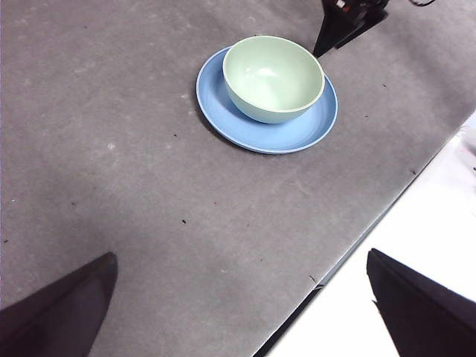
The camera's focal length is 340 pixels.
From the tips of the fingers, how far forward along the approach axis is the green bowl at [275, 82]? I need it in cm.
42.3
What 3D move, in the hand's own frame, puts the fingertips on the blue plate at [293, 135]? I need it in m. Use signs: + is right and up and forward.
+0.067, -0.035, +0.346
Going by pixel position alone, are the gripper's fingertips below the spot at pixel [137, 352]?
no
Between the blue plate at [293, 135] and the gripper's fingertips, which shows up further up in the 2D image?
the blue plate at [293, 135]
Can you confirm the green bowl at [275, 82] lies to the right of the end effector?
yes
